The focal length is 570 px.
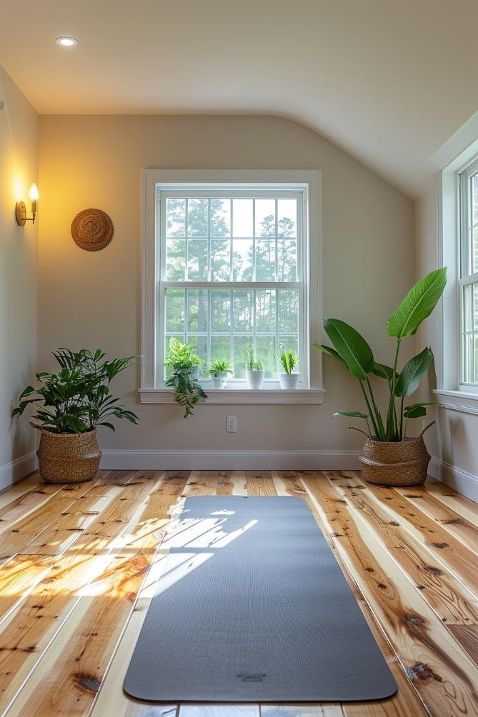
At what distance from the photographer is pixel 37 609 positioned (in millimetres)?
1854

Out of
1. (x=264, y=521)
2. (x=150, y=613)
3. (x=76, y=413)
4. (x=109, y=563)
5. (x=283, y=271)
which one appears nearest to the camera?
(x=150, y=613)

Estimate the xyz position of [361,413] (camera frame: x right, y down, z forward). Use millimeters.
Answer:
(913, 406, 4270)

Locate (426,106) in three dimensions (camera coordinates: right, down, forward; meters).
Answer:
(1.07, -1.43, 3.27)

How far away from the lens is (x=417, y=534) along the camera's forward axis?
8.81ft

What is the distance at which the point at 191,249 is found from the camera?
4.52m

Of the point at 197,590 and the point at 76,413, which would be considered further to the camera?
the point at 76,413

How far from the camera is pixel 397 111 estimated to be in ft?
11.5

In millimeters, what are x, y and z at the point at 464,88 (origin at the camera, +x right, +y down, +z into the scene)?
(1143, -1369, 2910)

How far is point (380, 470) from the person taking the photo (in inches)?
148

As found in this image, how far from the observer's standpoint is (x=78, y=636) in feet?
5.48

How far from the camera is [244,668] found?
1.49m

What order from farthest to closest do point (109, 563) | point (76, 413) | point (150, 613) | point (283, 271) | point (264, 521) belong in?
point (283, 271)
point (76, 413)
point (264, 521)
point (109, 563)
point (150, 613)

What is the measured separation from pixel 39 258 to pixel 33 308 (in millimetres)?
385

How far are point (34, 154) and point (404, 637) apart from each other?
402 centimetres

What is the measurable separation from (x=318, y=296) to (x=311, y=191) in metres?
0.80

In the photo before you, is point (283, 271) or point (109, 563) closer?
point (109, 563)

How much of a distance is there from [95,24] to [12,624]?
2.97 m

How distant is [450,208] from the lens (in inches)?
149

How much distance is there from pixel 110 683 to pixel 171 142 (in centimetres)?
385

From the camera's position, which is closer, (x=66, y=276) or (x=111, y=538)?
(x=111, y=538)

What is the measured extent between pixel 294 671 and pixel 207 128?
389cm

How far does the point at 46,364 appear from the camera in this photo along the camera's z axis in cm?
433
